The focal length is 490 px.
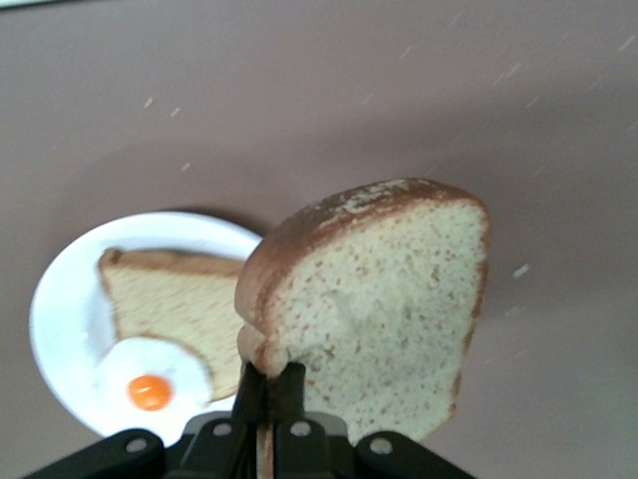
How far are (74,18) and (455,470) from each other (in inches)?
13.18

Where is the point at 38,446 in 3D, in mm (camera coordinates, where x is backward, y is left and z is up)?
(-452, 262, -193)

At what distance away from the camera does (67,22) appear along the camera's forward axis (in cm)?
30.5

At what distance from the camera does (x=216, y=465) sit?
105mm

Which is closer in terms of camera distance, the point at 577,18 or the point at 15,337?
the point at 577,18

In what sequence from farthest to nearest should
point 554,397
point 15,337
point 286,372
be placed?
point 554,397 > point 15,337 > point 286,372

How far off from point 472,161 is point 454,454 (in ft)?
0.92

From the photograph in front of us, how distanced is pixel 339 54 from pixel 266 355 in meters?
0.23

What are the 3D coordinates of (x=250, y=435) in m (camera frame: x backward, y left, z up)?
(-0.128, 0.018, -0.051)

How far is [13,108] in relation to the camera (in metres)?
0.33

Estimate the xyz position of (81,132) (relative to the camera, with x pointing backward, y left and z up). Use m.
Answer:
(-0.334, 0.168, 0.075)

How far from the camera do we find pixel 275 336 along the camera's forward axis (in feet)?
0.52

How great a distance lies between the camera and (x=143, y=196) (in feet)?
1.16

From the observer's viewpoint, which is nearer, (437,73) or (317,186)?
(437,73)

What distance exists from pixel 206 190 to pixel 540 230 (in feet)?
0.83

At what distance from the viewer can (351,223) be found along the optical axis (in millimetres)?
162

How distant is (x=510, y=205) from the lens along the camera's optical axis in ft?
1.19

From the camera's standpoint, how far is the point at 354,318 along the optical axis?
178 mm

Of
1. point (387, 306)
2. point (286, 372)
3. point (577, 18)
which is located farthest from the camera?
point (577, 18)

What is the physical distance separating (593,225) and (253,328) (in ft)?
1.02

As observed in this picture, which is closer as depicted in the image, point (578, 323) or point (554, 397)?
point (578, 323)

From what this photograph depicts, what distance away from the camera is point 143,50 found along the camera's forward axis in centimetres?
31.3

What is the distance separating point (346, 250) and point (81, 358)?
1.030ft
